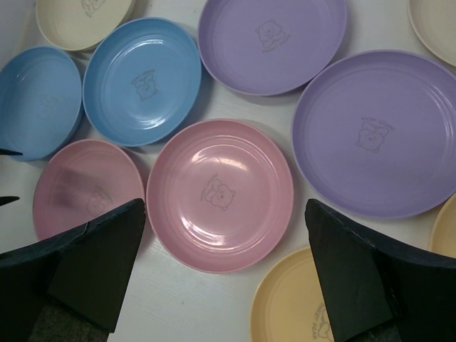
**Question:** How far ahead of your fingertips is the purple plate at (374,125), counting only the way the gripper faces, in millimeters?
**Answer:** ~181 mm

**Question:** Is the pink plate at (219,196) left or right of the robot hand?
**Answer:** left

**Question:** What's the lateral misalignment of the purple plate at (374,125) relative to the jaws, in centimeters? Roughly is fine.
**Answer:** right 18 cm

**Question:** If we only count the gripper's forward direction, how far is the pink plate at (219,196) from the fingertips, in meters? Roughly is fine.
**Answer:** ~0.14 m

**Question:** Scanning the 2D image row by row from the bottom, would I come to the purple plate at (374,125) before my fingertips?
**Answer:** no

